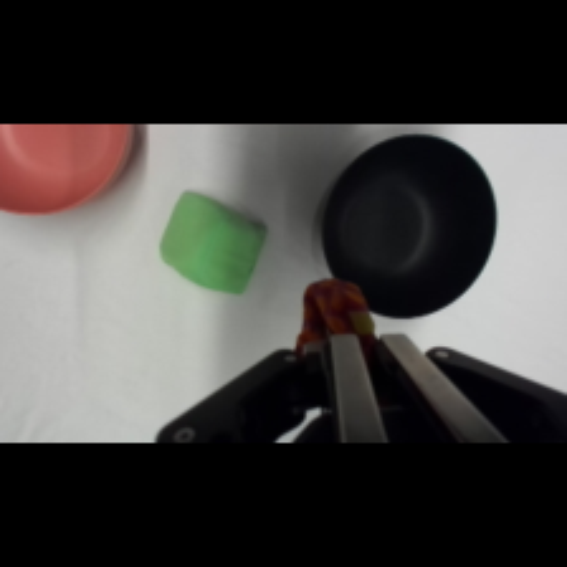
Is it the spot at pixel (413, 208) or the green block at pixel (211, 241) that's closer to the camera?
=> The green block at pixel (211, 241), it seems.
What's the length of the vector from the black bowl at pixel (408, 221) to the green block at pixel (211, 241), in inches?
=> Just about 8.8 in.
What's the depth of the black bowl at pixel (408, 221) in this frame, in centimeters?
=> 35.4 cm.
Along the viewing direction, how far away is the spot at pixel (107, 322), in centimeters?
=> Approximately 34.8 cm.
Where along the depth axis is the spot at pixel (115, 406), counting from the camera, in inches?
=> That's 14.5 in.
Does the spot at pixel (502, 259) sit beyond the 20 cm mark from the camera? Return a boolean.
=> True
